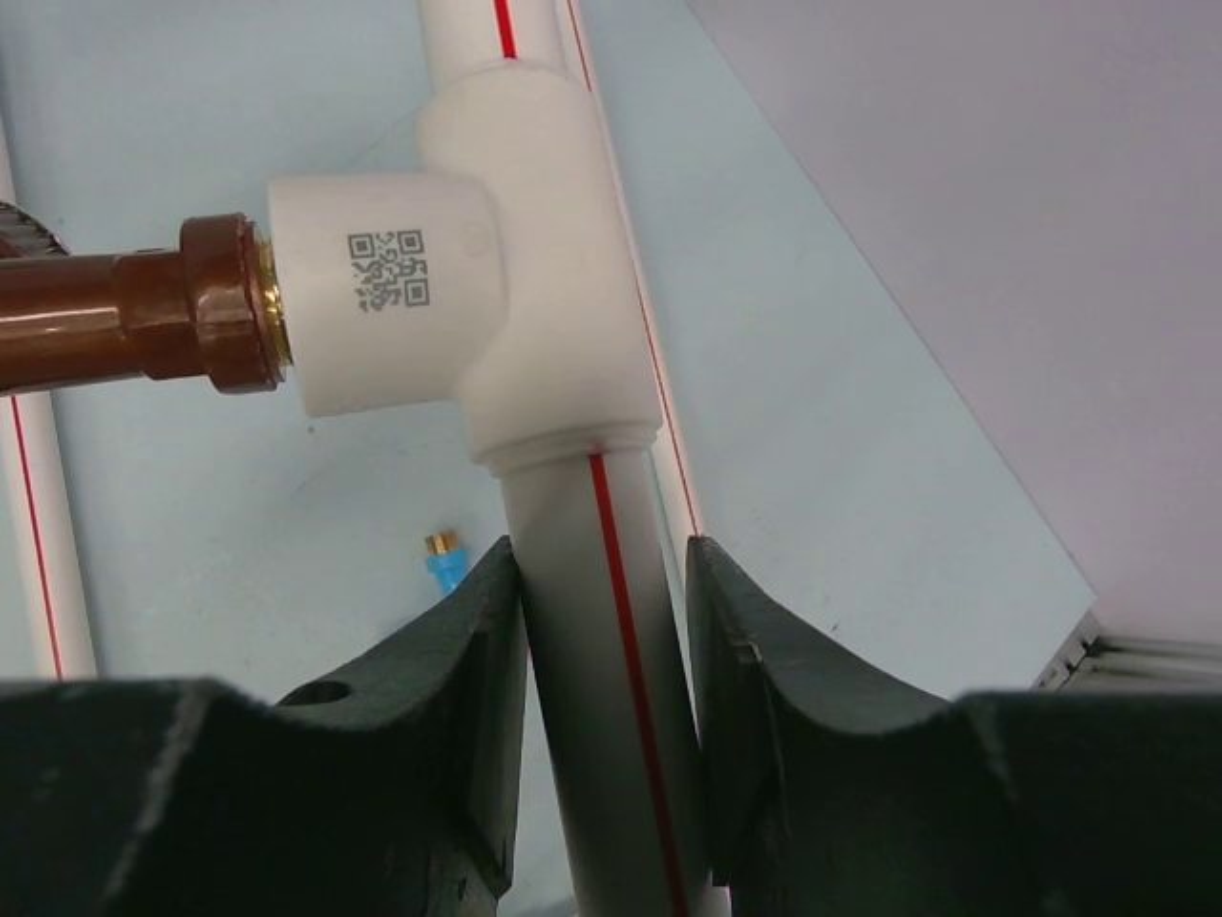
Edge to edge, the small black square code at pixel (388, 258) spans 11mm.
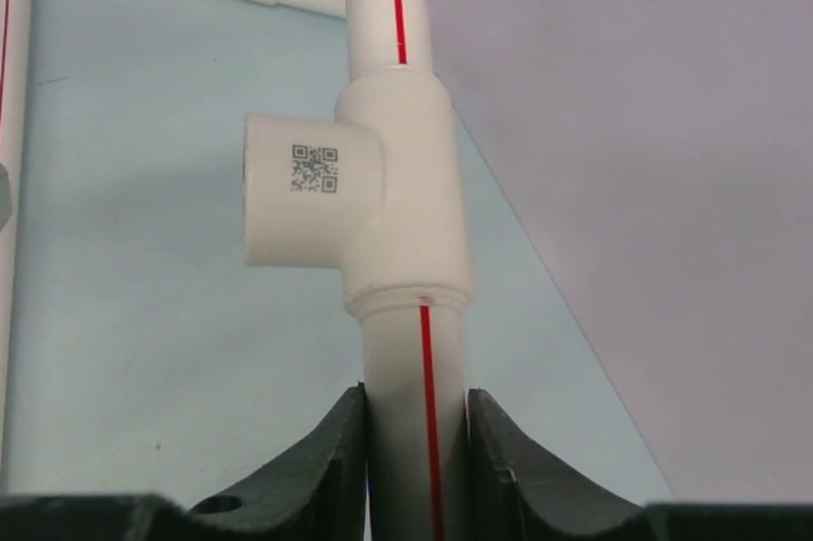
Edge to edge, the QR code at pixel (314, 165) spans 11mm.
